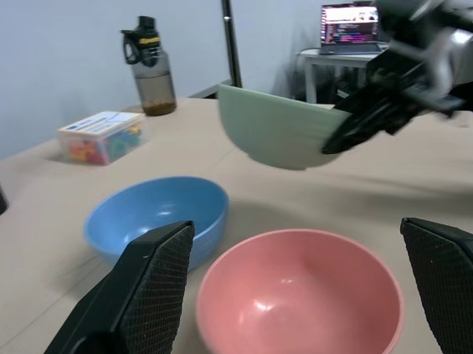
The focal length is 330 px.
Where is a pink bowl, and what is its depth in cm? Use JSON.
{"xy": [300, 311], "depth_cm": 26.6}
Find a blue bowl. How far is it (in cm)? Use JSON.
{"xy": [153, 204], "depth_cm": 36.2}
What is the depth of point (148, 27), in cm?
73.1
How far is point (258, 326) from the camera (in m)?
0.257
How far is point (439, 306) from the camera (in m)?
0.080
